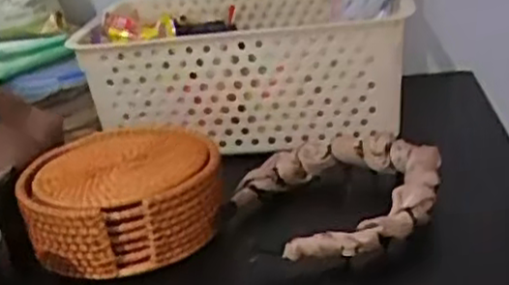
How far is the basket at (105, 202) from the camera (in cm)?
53.5
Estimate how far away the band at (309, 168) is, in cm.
53.4
